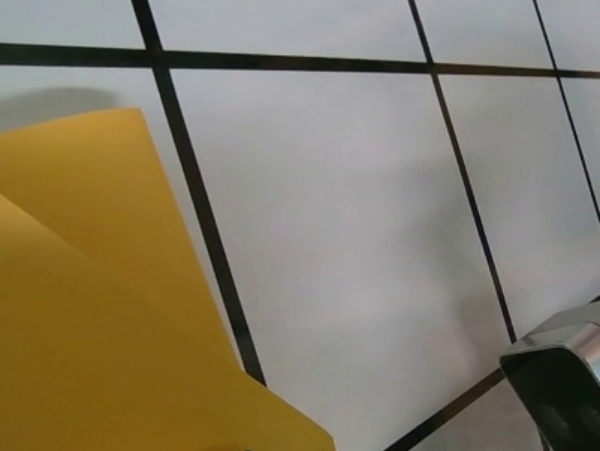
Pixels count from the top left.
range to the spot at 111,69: 12 cm.
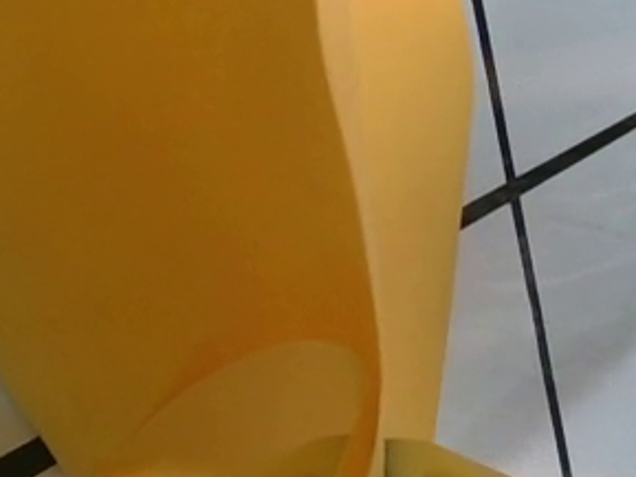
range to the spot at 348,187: 14 cm.
